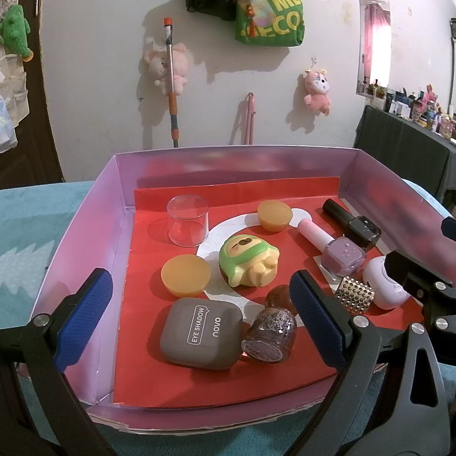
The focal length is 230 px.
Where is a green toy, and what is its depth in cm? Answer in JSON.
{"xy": [249, 261], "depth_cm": 15.8}
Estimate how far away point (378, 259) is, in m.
0.15
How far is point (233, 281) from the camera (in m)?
0.16
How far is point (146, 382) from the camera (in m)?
0.11
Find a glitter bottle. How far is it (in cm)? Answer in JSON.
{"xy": [271, 338], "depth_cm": 11.2}
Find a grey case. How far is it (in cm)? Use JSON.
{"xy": [202, 338], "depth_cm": 12.1}
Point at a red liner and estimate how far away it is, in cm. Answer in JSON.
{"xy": [202, 377], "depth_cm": 11.4}
